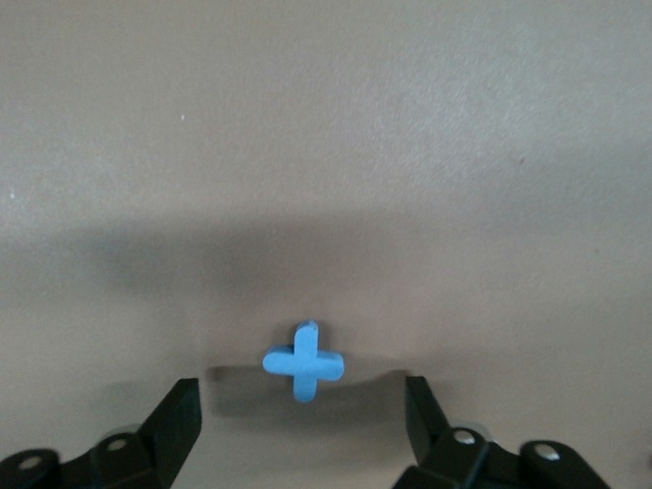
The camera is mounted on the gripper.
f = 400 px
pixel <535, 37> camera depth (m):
0.135
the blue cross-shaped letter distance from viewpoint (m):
0.145
